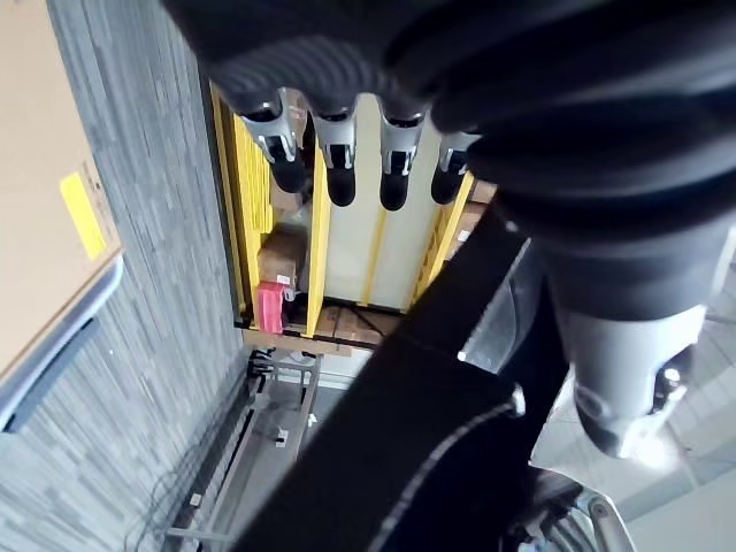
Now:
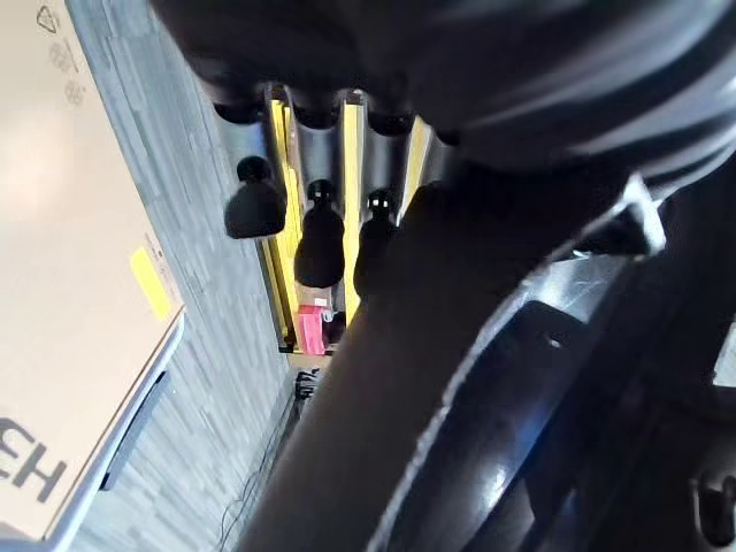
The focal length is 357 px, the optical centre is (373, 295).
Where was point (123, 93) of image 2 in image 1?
[86, 24]
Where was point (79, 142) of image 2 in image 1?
[17, 47]
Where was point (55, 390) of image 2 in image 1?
out of view
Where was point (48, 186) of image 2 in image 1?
out of view
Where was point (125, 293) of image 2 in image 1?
[51, 221]
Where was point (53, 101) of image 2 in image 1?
out of view
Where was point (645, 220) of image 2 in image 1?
moved
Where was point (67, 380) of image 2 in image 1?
out of view
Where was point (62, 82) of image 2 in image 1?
out of view
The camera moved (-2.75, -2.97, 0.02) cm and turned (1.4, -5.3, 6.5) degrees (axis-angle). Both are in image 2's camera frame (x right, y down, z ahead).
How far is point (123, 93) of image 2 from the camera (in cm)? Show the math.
In image 1: (86, 24)
Lens distortion: small
Without the rotation = (86, 24) rotated by (-1.4, 5.3, -6.5) degrees = (116, 85)
Shift in y = 85 − 93 = -8 px, too small to triangulate
Depth ≈ 93.0 cm
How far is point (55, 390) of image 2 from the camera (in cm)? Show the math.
In image 1: out of view, so can't triangulate
Depth ≈ 32.0 cm
